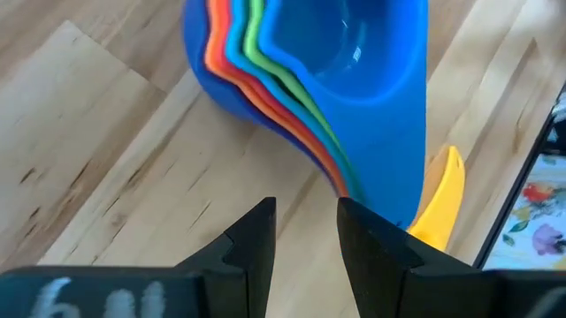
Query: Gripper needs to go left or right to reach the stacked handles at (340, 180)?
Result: right
